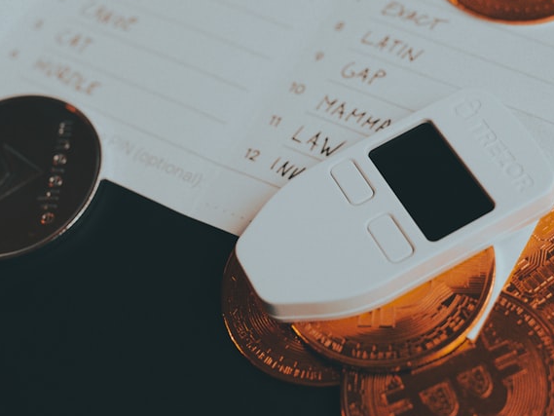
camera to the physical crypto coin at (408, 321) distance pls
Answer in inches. 8.4 in.
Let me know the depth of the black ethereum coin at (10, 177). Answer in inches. 9.5 in.
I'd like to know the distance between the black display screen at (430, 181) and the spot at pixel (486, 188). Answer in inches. 0.4 in.
